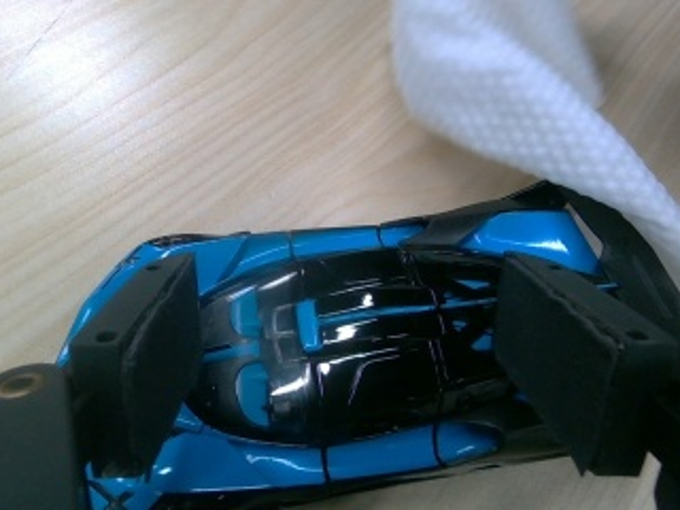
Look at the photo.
**Need to know how much deeper the point at 98,262 is than the point at 256,281. (in millimetres)**
Close to 25mm.

**What's the z-distance of the wipe @ 532,105 from the camera in millimetres?**
It's 98mm away.

**Estimate the true distance between the wipe @ 532,105 and the point at 256,281. (in millimetres)**
Straight line: 72mm.

**depth check: the point at 164,302 vs the point at 266,205, which is farther**
The point at 266,205, I'd say.

**How far does the camera sit from the point at 228,230 in millimetres?**
Around 148mm.

**Would you say the point at 661,81 lies more than 350mm from where the camera is? Return a boolean.**
false

